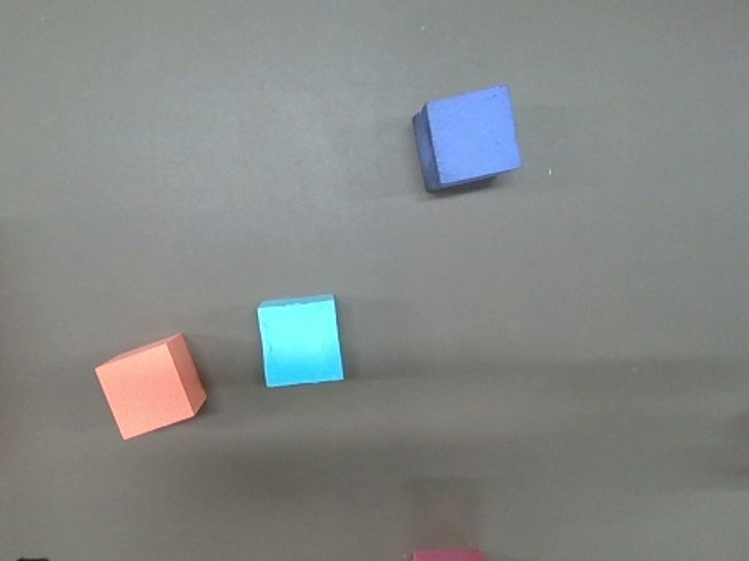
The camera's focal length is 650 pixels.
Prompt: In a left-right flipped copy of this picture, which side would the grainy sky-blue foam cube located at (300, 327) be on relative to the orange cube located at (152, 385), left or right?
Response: Left.

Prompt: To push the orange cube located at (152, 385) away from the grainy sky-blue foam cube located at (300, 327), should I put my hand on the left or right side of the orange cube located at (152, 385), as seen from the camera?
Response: Right.

